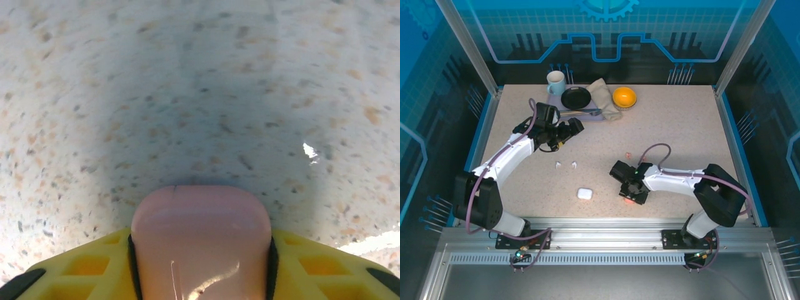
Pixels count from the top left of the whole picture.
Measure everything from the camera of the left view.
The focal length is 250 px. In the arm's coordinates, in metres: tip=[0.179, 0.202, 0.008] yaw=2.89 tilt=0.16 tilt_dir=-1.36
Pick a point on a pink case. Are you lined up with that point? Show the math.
Pink case: pixel (200, 243)
Where the gripper would land: (204, 243)
Error right in the picture ≈ 0.000 m
Error up in the picture ≈ 0.012 m
Picture right, in the arm's axes = (cos(yaw), sin(yaw)) = (cos(2.89), sin(2.89)) = (-0.969, 0.249)
Picture up, in the arm's axes = (-sin(yaw), cos(yaw)) = (-0.249, -0.969)
Move = error right × picture right + error up × picture up = 0.000 × (-0.969, 0.249) + 0.012 × (-0.249, -0.969) = (-0.003, -0.012) m
Goal = tip + move = (0.179, 0.202) + (-0.003, -0.012) = (0.176, 0.190) m
Length of the move = √((-0.003)² + (-0.012)²) = 0.012 m
Lined up (within 0.02 m)? 0.012 < 0.02, so yes
